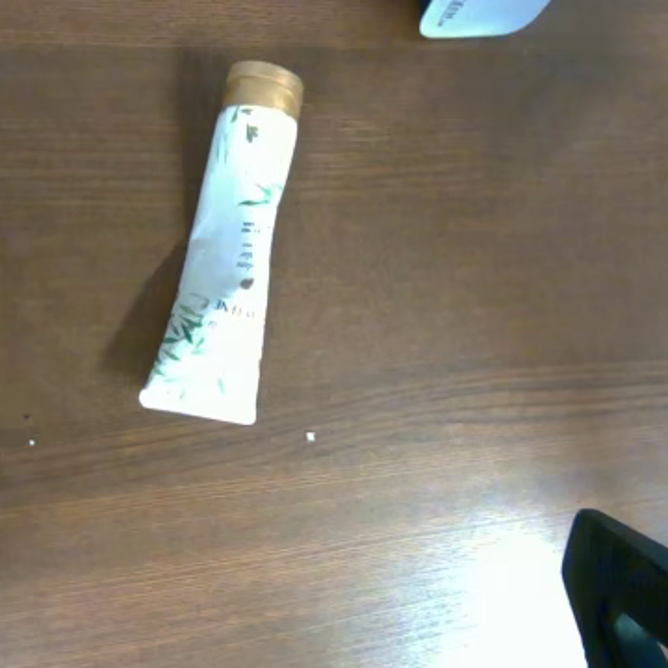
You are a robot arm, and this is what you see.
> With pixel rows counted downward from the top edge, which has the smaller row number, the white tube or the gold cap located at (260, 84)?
The gold cap.
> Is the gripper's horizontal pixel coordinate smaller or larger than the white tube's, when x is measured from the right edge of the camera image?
Smaller.
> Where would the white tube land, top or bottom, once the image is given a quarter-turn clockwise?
Top.
